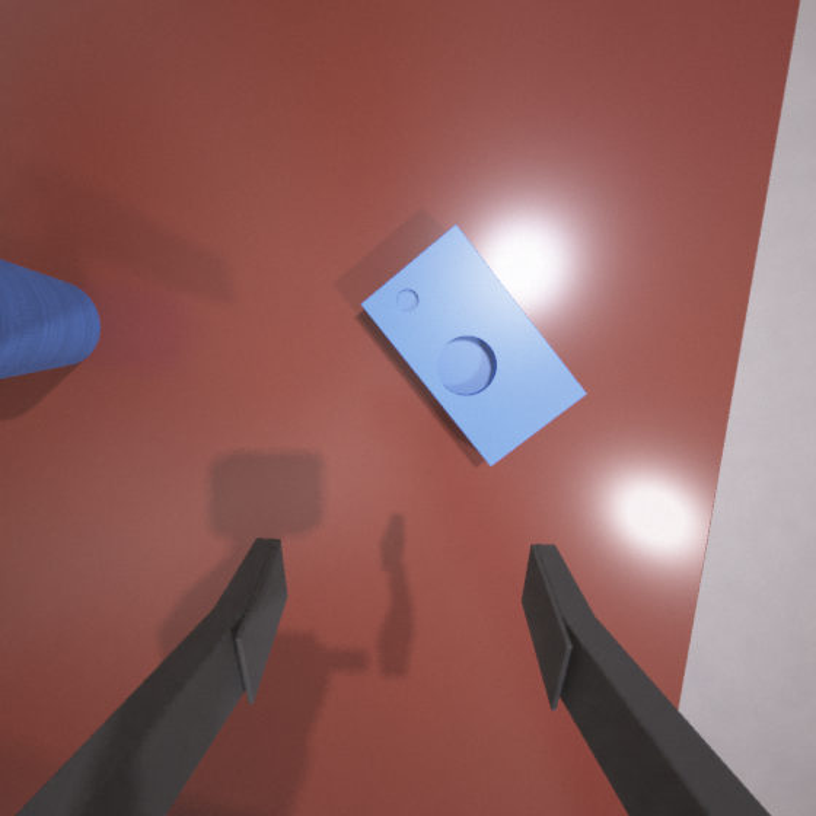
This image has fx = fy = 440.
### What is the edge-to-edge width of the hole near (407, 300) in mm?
12

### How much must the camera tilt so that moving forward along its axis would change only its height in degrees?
8

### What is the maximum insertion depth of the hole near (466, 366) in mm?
11

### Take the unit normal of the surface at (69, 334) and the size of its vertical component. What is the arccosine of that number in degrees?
83

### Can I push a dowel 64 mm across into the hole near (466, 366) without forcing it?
no

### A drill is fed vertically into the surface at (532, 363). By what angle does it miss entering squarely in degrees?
0

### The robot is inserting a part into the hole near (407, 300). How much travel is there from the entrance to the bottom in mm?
3

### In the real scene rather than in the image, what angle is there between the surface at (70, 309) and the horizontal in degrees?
83

